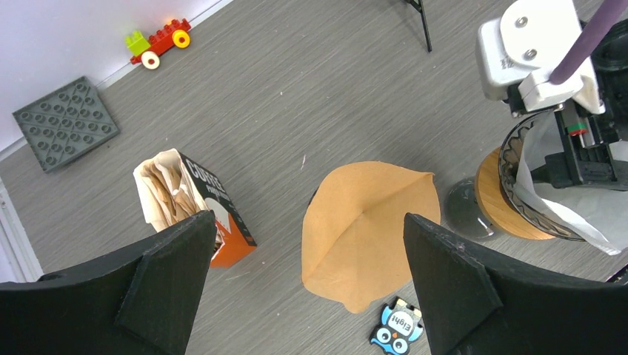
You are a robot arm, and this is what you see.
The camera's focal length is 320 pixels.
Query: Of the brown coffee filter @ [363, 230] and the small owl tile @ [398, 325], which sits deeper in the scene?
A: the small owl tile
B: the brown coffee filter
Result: A: the small owl tile
